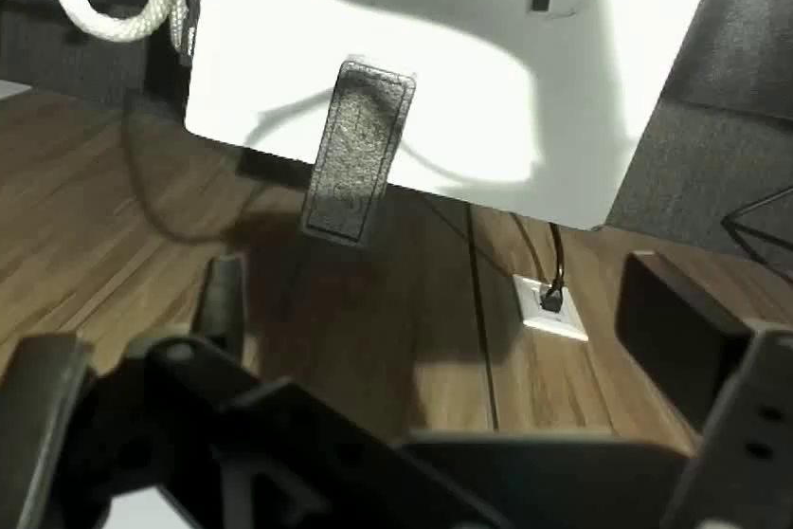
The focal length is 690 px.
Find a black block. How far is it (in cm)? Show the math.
Location: (359, 152)
Edges: (329, 240), (380, 68)
Size in pixels = sqrt((380 - 329)^2 + (240 - 68)^2) = 179 px
True size ≈ 11.9 cm
Distance = focal length * true size / size in pixels = 690 * 11.9 / 179 = 45.9 cm
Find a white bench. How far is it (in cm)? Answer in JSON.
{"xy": [461, 91], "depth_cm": 45.5}
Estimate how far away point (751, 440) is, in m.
0.087
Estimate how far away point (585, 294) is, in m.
1.043
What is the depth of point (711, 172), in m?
1.286
